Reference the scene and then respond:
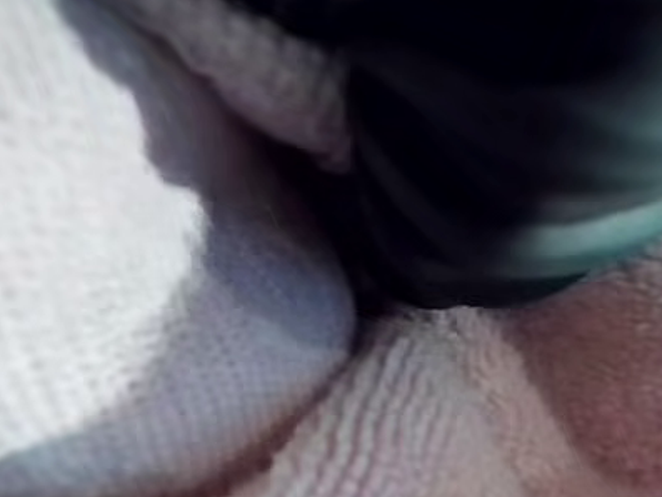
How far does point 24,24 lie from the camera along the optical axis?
58 mm

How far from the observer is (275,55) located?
71 mm

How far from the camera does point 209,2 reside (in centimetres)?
6.8

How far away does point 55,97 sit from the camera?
6.1 centimetres

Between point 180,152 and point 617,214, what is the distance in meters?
0.057

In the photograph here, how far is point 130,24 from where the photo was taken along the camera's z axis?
0.070 meters

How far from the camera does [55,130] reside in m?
0.061

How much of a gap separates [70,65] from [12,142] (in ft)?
0.037

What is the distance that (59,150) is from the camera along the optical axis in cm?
6.2

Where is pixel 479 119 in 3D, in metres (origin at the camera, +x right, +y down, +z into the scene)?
(0.015, -0.013, 0.055)

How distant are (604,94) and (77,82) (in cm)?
5.7

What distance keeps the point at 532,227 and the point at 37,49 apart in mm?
62

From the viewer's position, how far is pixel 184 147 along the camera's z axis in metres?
0.070

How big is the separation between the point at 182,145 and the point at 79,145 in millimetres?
13

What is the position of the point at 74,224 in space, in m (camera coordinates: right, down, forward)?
(-0.033, -0.003, 0.065)

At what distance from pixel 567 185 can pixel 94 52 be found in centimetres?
5.8

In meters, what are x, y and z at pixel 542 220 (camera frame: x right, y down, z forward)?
(0.025, -0.003, 0.063)

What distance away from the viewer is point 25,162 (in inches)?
2.36
